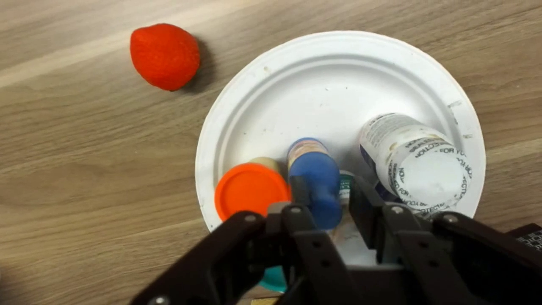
Input: If the orange ball gets towed away from the middle of the image, which side goes first, left or right?
Output: left
Input: Which way should the gripper drift, left or right, to steer clear of the orange ball?
Output: right
